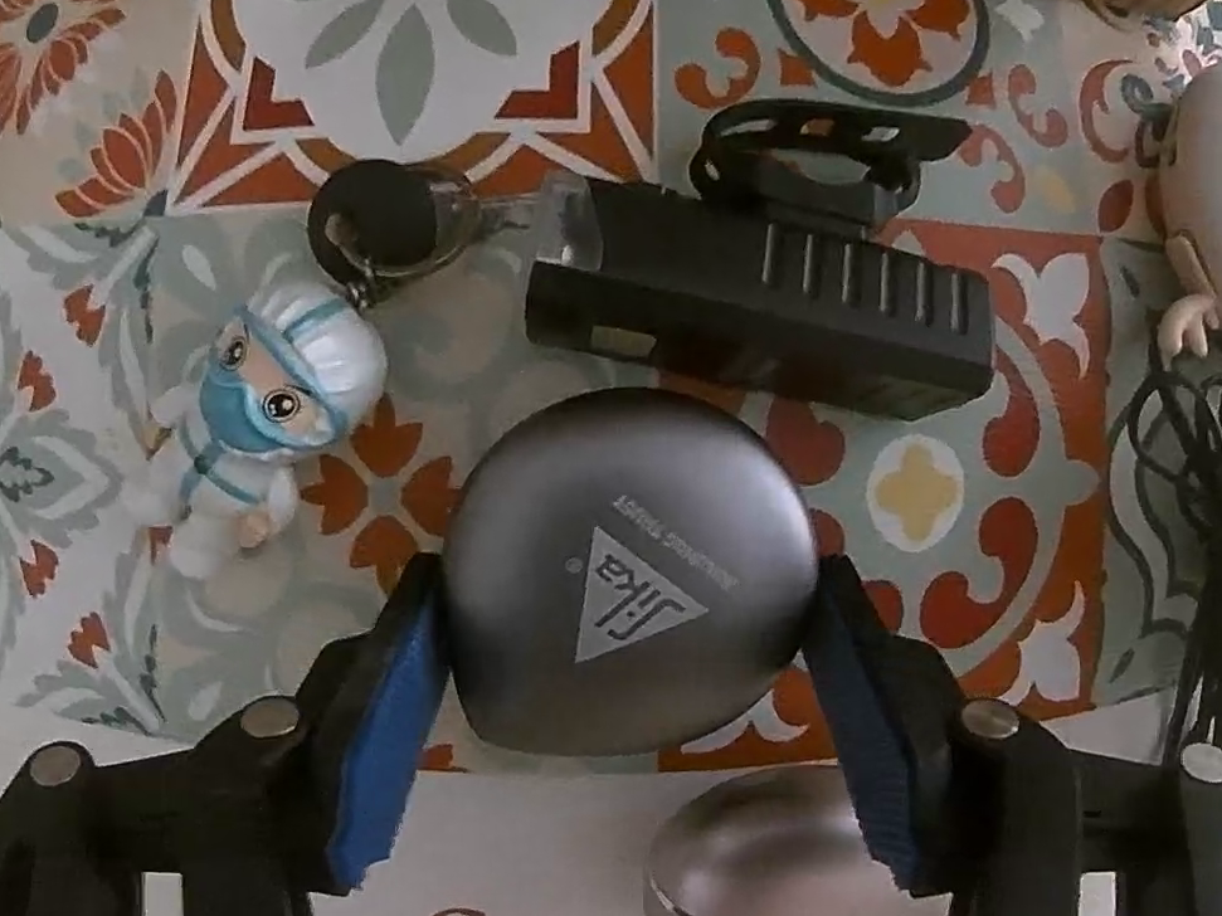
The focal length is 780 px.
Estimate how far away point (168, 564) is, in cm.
12.1
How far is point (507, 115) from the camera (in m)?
0.131
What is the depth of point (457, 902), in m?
0.120
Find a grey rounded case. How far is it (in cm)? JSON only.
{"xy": [631, 570], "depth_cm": 10.0}
